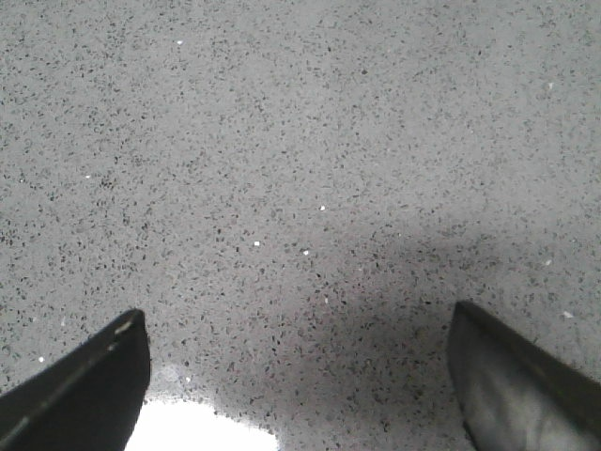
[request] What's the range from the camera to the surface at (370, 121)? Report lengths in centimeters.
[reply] I'd estimate 28.1 centimeters.
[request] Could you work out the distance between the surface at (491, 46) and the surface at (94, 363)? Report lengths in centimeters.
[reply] Close to 29.6 centimeters.
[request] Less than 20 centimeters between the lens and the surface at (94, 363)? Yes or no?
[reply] yes
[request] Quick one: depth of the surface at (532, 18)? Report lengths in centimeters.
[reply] Approximately 30.2 centimeters.
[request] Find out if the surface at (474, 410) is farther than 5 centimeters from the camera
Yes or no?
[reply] yes
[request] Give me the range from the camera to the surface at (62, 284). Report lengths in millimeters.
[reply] The depth is 255 millimeters.
